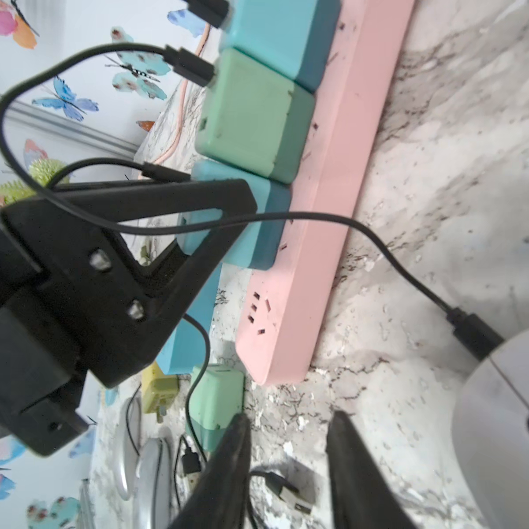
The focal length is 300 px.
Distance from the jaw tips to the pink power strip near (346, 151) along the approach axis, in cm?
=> The pink power strip near (346, 151): 7.9 centimetres.
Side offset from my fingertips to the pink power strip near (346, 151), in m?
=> 0.029 metres right to line up with the pink power strip near (346, 151).
